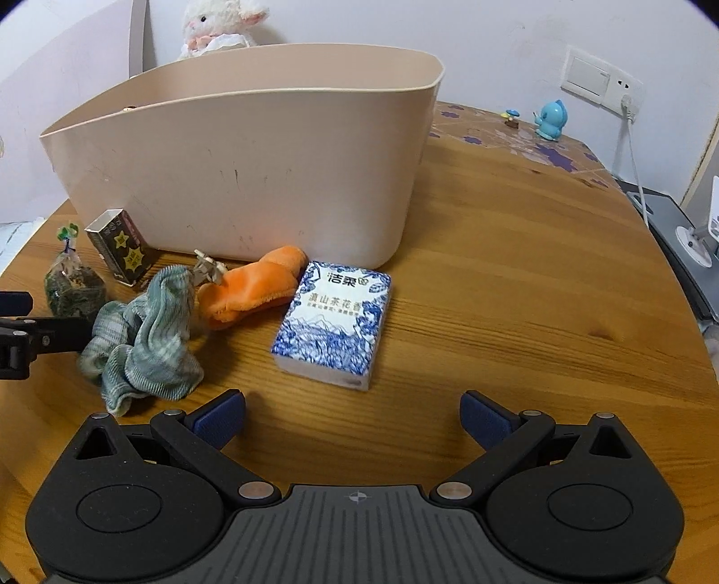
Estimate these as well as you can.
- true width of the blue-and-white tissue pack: 1.8 inches
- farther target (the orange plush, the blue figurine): The blue figurine
